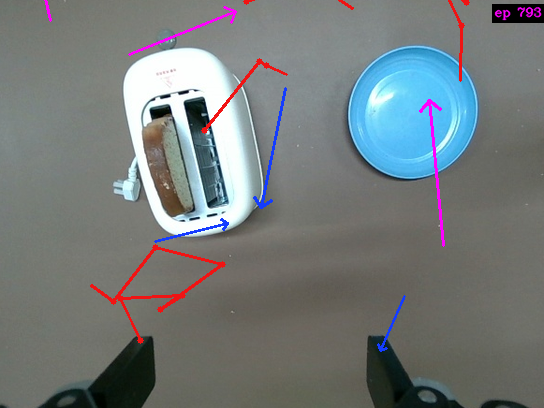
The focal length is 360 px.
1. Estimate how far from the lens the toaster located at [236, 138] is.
approximately 0.431 meters
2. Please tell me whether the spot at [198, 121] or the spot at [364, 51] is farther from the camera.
the spot at [364, 51]
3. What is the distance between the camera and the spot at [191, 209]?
approximately 0.422 meters
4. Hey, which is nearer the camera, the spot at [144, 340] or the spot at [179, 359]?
the spot at [144, 340]
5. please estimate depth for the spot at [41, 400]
approximately 0.672 meters
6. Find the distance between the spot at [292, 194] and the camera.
approximately 0.595 meters
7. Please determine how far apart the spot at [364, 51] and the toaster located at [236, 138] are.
approximately 0.274 meters
